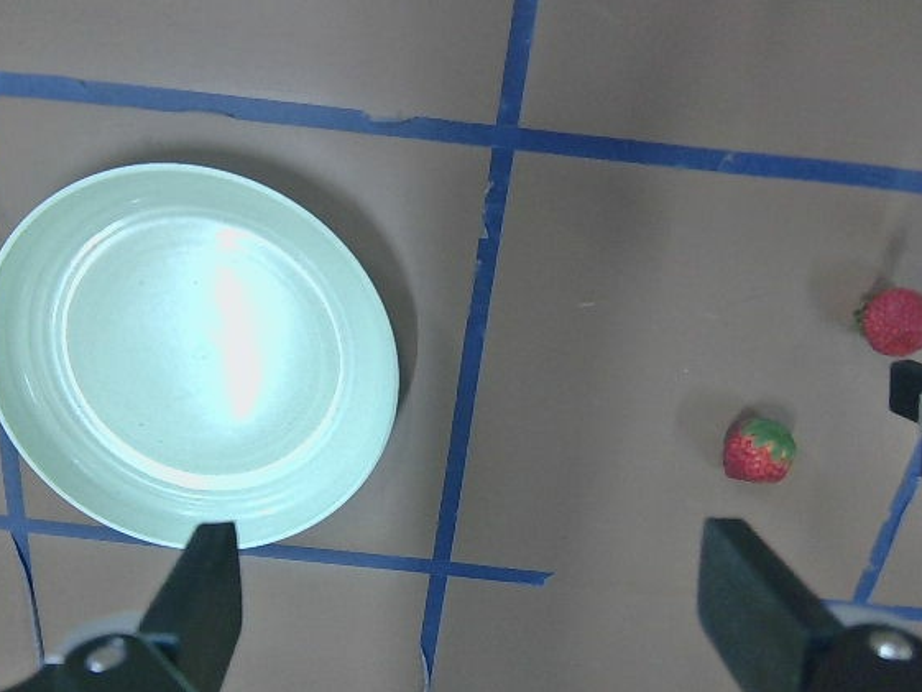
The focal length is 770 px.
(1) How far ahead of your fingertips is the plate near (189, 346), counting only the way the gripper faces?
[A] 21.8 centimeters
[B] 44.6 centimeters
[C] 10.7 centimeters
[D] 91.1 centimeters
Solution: [A] 21.8 centimeters
